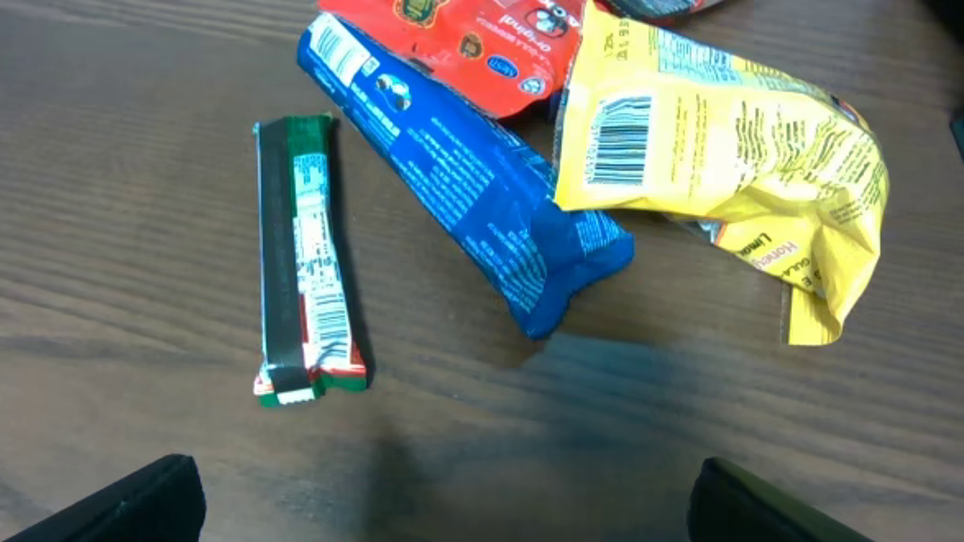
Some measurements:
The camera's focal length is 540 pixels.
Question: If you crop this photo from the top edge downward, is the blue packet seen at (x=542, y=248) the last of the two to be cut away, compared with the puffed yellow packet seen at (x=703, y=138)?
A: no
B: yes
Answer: B: yes

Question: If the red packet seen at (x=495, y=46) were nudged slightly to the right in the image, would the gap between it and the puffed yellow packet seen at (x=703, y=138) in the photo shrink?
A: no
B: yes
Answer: B: yes

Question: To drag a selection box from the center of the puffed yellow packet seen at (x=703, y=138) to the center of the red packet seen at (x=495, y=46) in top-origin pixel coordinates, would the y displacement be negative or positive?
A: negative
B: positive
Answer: A: negative

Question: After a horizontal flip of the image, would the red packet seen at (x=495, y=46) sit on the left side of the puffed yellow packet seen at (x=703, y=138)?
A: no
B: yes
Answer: A: no

